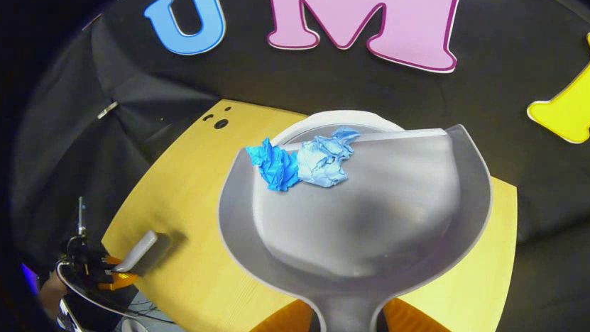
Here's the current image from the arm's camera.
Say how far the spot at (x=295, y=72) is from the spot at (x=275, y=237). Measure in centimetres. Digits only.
48.3

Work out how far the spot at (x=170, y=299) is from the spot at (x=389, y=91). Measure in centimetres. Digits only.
69.0

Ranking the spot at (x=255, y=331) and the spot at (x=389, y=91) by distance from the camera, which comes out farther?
spot at (x=389, y=91)

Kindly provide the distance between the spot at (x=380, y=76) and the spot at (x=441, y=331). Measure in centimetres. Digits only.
47.4

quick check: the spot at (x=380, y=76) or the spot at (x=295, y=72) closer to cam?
spot at (x=380, y=76)

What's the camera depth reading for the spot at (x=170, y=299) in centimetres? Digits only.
35.3

